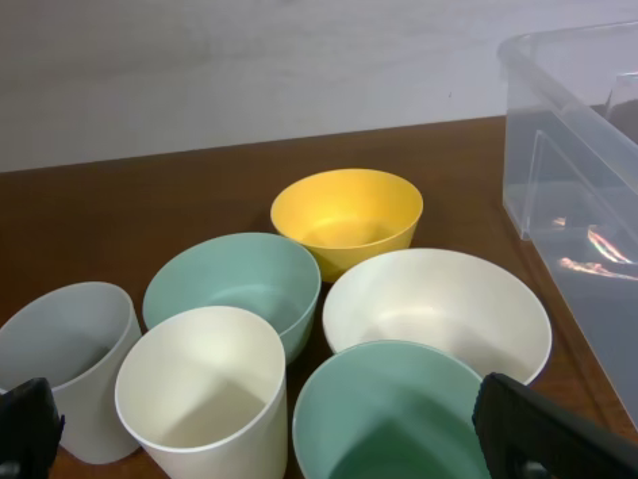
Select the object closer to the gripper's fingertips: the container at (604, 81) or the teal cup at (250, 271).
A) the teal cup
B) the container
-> A
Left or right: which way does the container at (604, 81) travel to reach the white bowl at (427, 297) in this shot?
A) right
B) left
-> B
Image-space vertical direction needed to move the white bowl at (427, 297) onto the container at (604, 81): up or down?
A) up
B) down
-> A
